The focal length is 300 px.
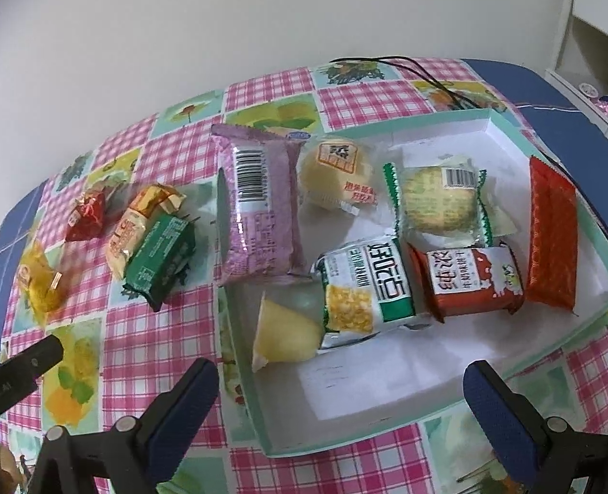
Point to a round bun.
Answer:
(335,171)

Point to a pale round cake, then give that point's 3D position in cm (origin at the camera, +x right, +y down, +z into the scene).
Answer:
[437,200], at (9.0, -3.3, 18.6)

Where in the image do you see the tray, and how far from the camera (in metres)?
(280,436), 0.157 metres

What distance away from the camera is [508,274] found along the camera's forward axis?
15.9cm

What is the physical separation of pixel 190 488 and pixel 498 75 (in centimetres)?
64.7

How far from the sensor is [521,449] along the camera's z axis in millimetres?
49

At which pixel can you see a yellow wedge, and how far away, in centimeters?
(284, 334), 16.0 centimeters

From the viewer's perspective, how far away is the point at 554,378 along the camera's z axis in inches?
5.36

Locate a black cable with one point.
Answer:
(438,84)

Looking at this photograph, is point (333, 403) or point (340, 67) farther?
point (340, 67)

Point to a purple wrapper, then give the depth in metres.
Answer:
(256,209), 0.171 metres

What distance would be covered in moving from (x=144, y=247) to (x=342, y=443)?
0.22 meters

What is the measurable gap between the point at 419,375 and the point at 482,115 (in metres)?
0.28

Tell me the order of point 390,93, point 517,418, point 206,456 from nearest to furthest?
point 517,418
point 206,456
point 390,93

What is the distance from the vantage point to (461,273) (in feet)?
0.55

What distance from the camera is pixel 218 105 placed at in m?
0.38

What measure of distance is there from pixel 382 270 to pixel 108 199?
1.159 ft

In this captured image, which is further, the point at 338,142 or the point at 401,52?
the point at 401,52

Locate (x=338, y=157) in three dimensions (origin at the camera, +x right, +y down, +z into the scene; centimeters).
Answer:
(2.4, -6.5, 20.7)

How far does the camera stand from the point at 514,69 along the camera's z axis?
0.38m

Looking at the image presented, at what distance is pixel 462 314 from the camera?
16.6cm

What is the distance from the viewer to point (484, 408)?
7.4 centimetres

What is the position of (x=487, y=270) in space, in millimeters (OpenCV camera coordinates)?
(117, 13, 164)
